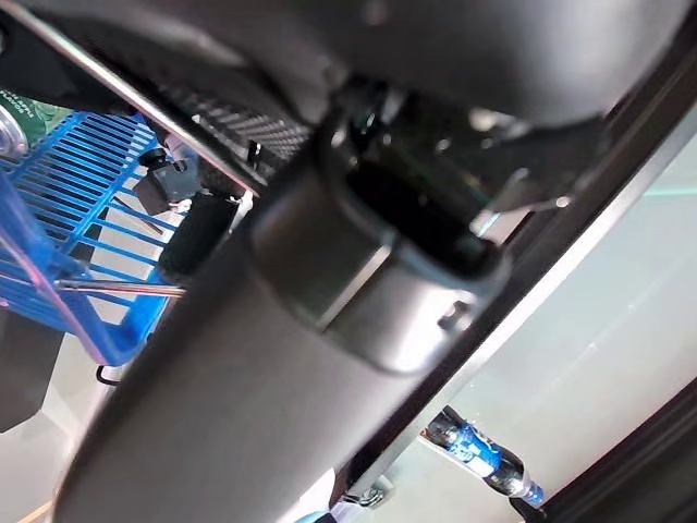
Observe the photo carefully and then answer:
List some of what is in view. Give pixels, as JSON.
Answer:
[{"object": "wire handle", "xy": [132, 97]}]

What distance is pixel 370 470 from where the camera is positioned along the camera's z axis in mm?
479

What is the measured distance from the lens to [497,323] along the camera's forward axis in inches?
15.59
